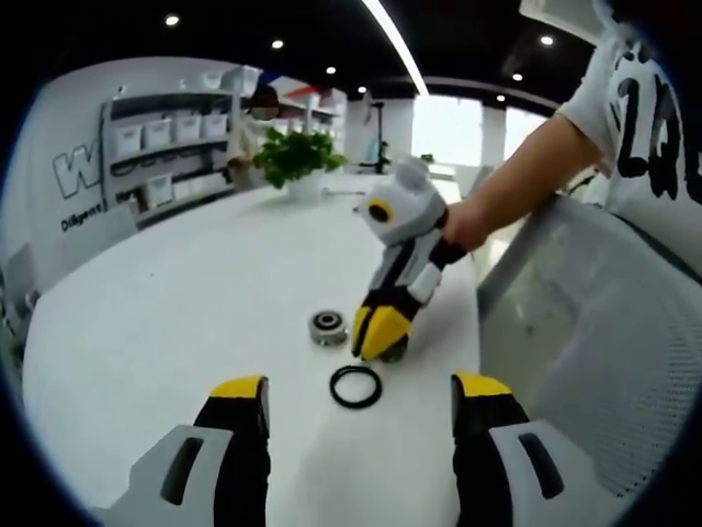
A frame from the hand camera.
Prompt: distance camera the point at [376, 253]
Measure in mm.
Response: About 443 millimeters.

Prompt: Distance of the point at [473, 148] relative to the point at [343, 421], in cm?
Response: Straight line: 533.5 centimeters.

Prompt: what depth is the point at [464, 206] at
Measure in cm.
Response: 23.9 centimeters from the camera.

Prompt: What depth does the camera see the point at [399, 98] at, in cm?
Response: About 414.6 centimeters from the camera.

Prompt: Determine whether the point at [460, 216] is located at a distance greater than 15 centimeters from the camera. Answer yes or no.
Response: Yes.

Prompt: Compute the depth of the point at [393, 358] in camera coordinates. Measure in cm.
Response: It's roughly 21.6 centimeters from the lens.

